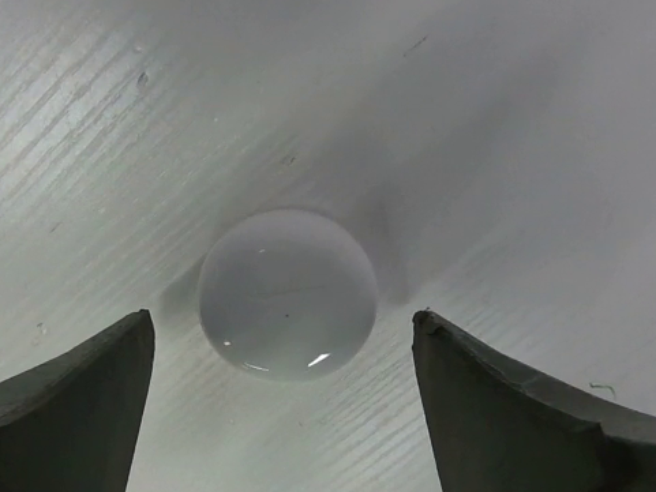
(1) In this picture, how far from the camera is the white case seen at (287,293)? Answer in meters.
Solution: Close to 0.14 m.
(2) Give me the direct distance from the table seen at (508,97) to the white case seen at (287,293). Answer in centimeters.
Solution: I'd say 8 cm.
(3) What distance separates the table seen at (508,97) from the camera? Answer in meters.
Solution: Roughly 0.14 m.
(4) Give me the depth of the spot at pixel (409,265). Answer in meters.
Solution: The camera is 0.16 m from the spot at pixel (409,265).
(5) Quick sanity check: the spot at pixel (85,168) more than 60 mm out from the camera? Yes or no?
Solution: Yes.
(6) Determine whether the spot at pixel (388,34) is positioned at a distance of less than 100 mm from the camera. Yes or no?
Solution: No.
